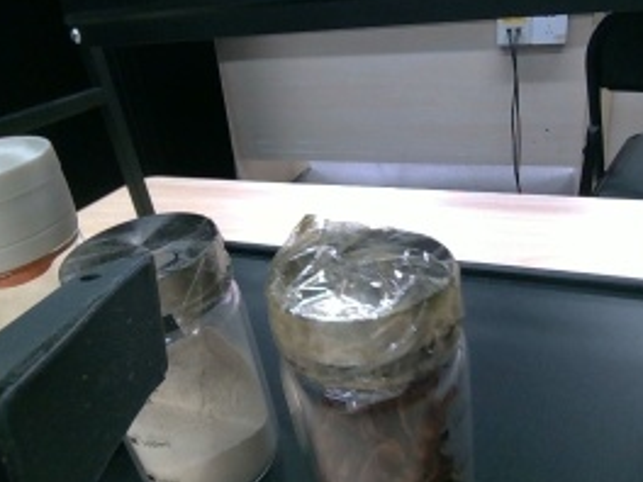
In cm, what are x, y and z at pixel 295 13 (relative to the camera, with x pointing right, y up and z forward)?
(-1.5, 13.6, 31.9)

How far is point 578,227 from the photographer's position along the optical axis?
435 millimetres

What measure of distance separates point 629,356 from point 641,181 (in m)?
0.816

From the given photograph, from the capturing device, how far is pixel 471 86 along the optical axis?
1.584 meters

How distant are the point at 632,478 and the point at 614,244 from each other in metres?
0.226

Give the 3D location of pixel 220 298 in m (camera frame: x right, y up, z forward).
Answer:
(-0.042, -0.024, 0.228)

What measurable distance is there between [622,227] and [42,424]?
0.459 m

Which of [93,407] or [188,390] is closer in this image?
[93,407]

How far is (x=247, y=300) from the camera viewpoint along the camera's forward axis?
1.294 ft

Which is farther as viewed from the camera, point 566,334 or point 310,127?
point 310,127

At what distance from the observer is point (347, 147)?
6.106 ft

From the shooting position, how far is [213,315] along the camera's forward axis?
226 mm

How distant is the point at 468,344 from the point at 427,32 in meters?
1.445

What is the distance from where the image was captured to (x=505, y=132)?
160.4 cm

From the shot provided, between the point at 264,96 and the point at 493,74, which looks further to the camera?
the point at 264,96

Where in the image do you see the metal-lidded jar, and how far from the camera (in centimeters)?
(188, 368), 22.5 centimeters

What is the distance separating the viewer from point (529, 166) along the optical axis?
63.85 inches

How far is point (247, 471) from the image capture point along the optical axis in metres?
0.254
